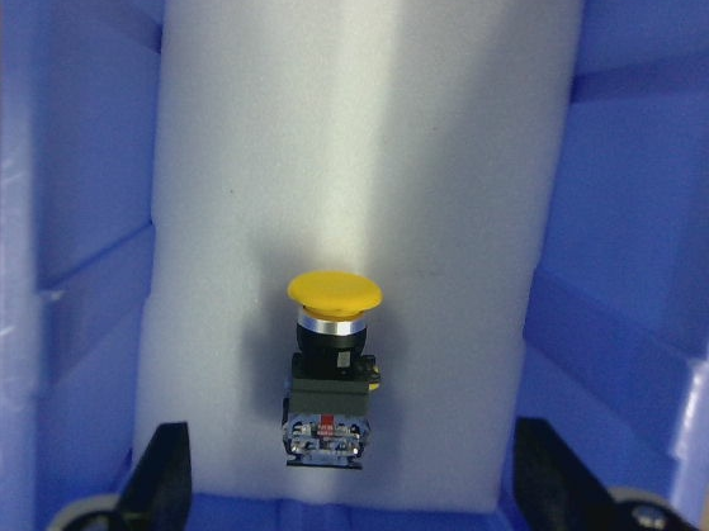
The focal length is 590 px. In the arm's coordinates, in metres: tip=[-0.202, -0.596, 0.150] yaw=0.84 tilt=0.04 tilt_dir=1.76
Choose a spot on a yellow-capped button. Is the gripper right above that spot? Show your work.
Yellow-capped button: at (332, 295)
Spot straight below the gripper: (331, 353)
Offset right in the picture ≈ 0.001 m
Offset up in the picture ≈ 0.023 m
Picture right, in the arm's axes = (cos(yaw), sin(yaw)) = (cos(0.84), sin(0.84)) = (0.667, 0.745)
Picture up, in the arm's axes = (-sin(yaw), cos(yaw)) = (-0.745, 0.667)
Move = offset right · picture right + offset up · picture up = 0.001 · (0.667, 0.745) + 0.023 · (-0.745, 0.667) = (-0.016, 0.016) m
Target = tip + move = (-0.202, -0.596) + (-0.016, 0.016) = (-0.218, -0.580) m
Length of the move = √((-0.016)² + 0.016²) = 0.023 m
Lined up (within 0.02 m)? 0.023 ≥ 0.02, so no
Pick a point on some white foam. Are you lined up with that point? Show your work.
White foam: at (367, 75)
Spot straight below the gripper: (331, 353)
Offset right in the picture ≈ 0.019 m
Offset up in the picture ≈ 0.114 m
Picture right, in the arm's axes = (cos(yaw), sin(yaw)) = (cos(0.84), sin(0.84)) = (0.667, 0.745)
Picture up, in the arm's axes = (-sin(yaw), cos(yaw)) = (-0.745, 0.667)
Move = offset right · picture right + offset up · picture up = 0.019 · (0.667, 0.745) + 0.114 · (-0.745, 0.667) = (-0.072, 0.090) m
Target = tip + move = (-0.202, -0.596) + (-0.072, 0.090) = (-0.274, -0.506) m
Length of the move = √((-0.072)² + 0.090²) = 0.115 m
Lined up (within 0.02 m)? 0.115 ≥ 0.02, so no
